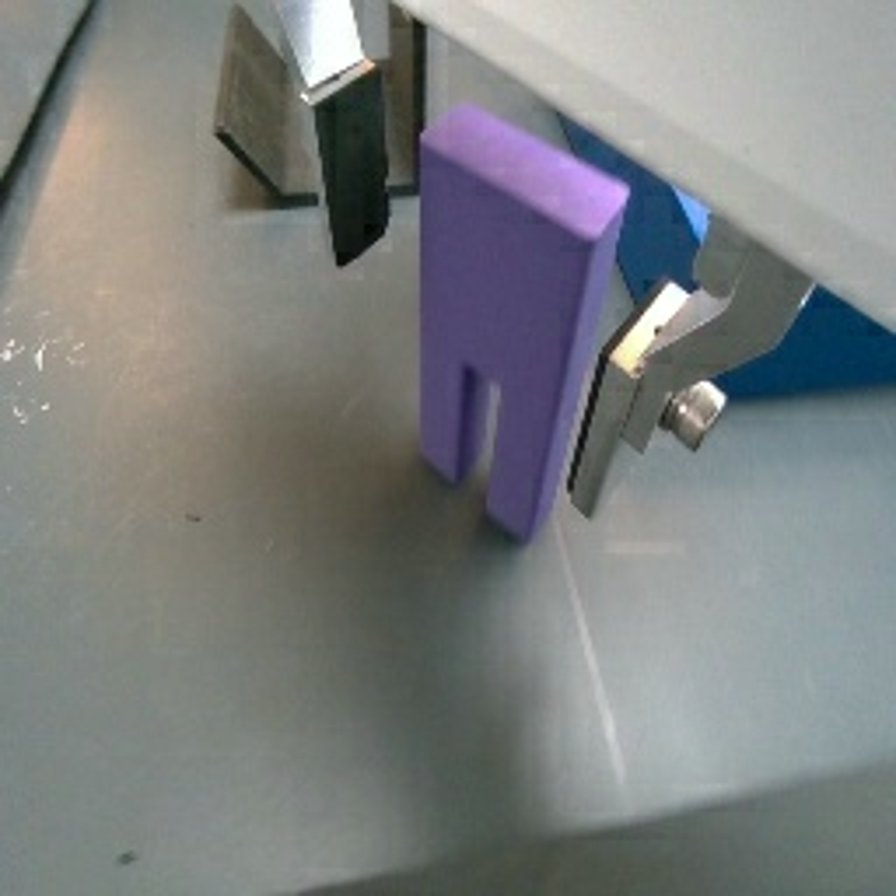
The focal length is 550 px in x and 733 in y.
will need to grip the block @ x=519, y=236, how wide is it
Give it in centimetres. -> The block @ x=519, y=236: about 5.4 cm.
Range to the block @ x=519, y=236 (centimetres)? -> The depth is 13.6 cm.
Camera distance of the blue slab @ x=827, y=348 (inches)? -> The blue slab @ x=827, y=348 sits about 8.8 in away.
